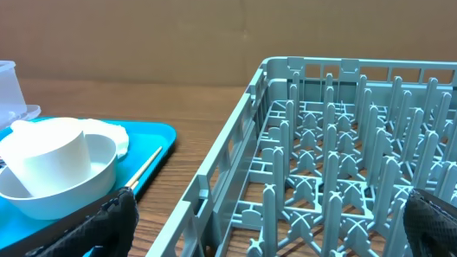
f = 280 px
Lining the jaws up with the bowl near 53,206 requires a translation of 224 mm to the left and 148 mm down.
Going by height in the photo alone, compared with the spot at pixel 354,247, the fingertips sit higher.
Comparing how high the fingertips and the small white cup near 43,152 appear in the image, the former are lower.
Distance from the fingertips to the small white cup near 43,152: 288 mm.
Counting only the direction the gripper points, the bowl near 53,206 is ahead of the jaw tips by 142 mm.
